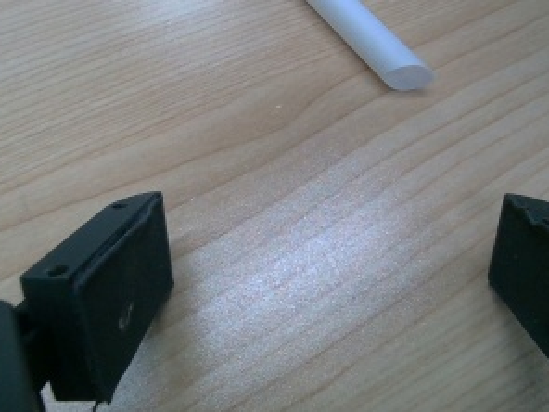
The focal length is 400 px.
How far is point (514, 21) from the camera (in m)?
0.143
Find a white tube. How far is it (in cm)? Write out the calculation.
Location: (386, 54)
Opposite edges: (358, 53), (383, 26)
Size in the image = √((383 − 358)² + (53 − 26)²) = 37 px
True size ≈ 1.1 cm
Depth = focal length × true size ÷ size in the image = 400 × 1.1 ÷ 37 = 11.9 cm
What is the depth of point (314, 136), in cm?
12.1
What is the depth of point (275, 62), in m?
0.133
